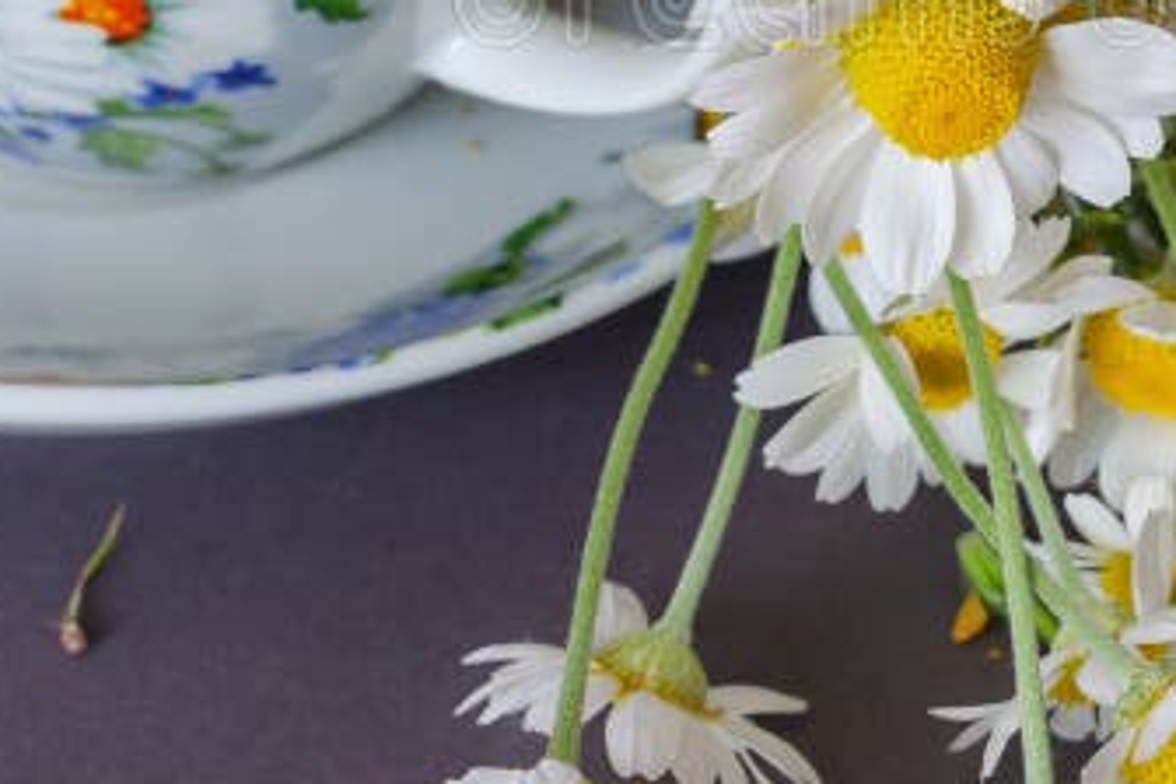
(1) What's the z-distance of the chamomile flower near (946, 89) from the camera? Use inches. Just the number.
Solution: 12.8
